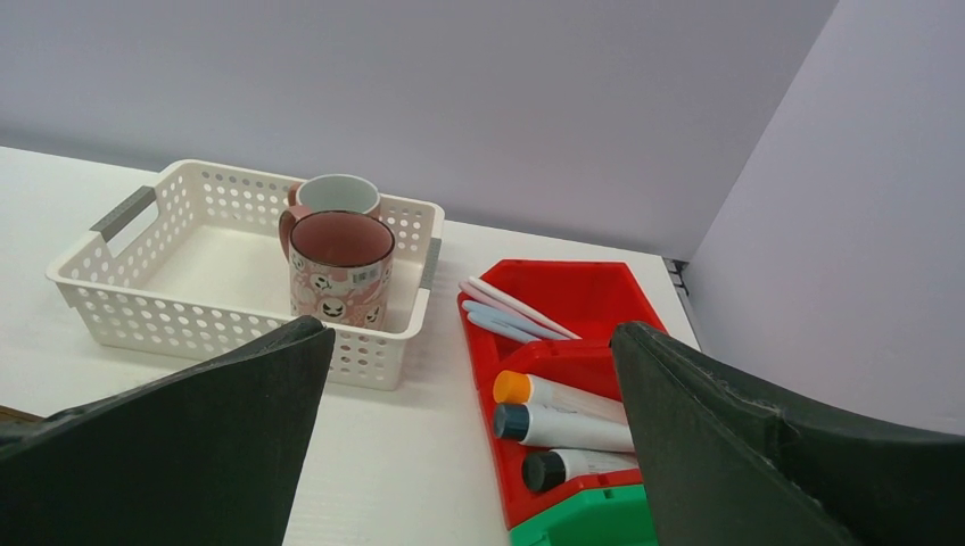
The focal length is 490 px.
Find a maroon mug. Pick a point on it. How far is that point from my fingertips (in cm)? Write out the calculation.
Where the fingertips would meet: at (470, 331), depth ≈ 14.9 cm
Maroon mug: at (341, 273), depth ≈ 38.3 cm
Forward = object depth - fingertip depth = 38.3 - 14.9 = 23.4 cm
Right of the fingertips ≈ -10.4 cm
Down from the fingertips ≈ -1.6 cm
Distance = √(forward² + right² + down²) = √(23.4² + (-10.4)² + (-1.6)²) = 25.7 cm
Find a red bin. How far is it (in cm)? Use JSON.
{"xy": [593, 284], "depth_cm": 53.0}
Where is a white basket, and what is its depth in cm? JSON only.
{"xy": [114, 296], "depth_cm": 37.9}
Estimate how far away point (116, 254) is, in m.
0.47
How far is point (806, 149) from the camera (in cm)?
52.1
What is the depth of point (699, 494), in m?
0.10
